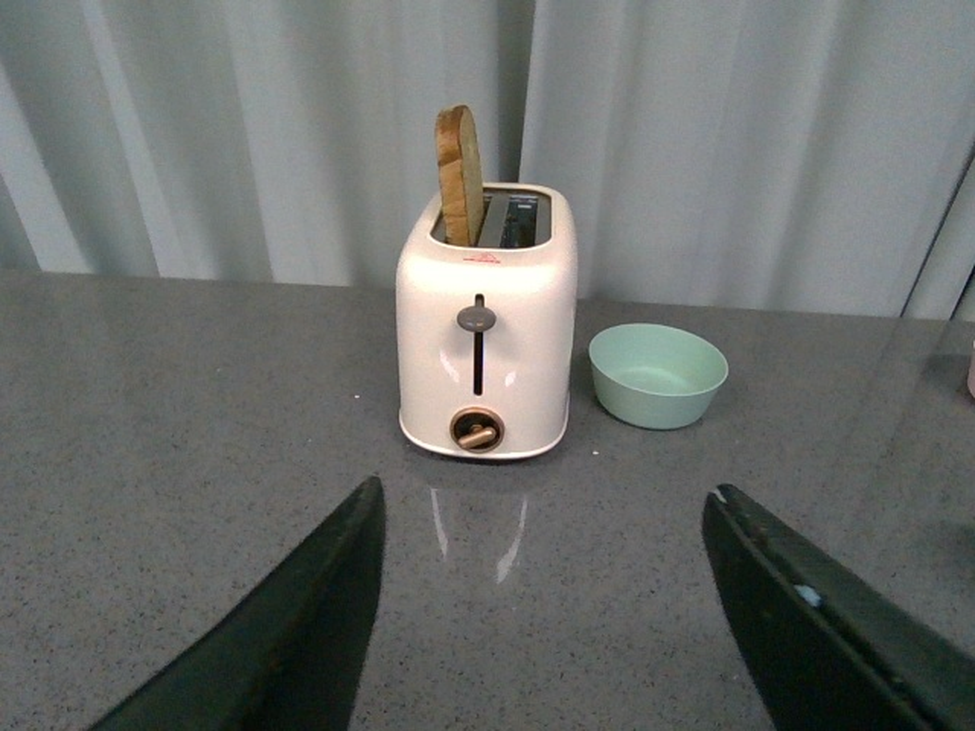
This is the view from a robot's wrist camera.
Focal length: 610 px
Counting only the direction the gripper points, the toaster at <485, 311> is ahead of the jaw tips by 264 mm.
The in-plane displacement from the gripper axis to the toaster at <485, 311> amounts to 9 mm left and 84 mm down.
